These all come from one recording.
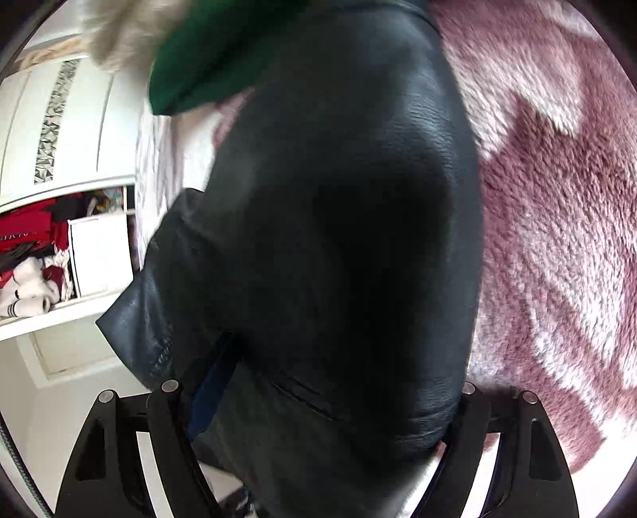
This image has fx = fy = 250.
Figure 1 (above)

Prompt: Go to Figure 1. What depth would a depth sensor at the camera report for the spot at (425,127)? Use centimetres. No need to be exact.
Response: approx. 5cm

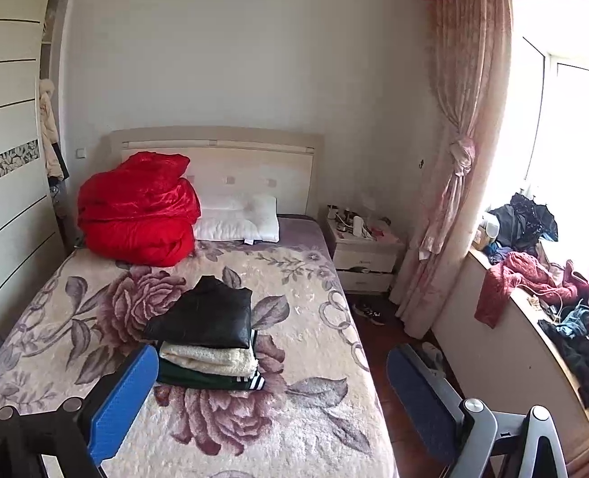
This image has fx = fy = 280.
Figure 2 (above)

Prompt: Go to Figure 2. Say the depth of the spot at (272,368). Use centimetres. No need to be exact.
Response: approx. 94cm

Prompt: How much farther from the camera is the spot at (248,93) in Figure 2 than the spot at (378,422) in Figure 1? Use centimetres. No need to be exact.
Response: 173cm

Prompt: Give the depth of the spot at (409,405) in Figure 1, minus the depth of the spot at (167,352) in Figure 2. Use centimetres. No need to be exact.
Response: -72cm

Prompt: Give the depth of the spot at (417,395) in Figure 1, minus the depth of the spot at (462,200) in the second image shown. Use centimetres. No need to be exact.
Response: -133cm

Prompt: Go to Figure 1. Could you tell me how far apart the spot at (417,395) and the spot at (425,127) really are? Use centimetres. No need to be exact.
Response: approx. 8cm

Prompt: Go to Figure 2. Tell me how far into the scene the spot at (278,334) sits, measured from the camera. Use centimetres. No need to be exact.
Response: approx. 108cm

